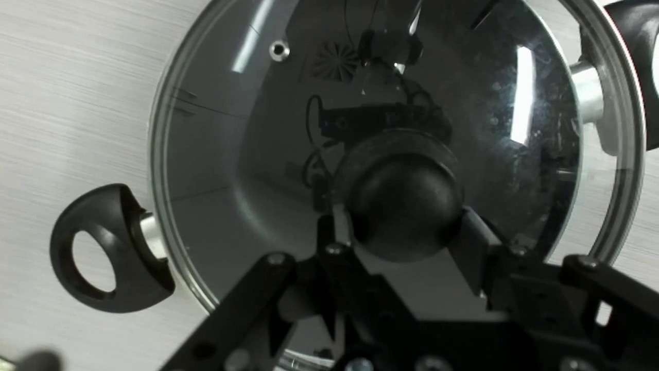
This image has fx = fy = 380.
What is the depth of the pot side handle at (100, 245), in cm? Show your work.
Real size ~ 8.3 cm
Endpoints: (80, 197), (129, 311)
Apparent size = sqrt((129 - 80)**2 + (311 - 197)**2) = 124 px
Depth = focal length * real size / apparent size = 380 * 8.3 / 124 = 25.4 cm
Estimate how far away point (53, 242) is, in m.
0.237
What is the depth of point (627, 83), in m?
0.195
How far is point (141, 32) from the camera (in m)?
0.302
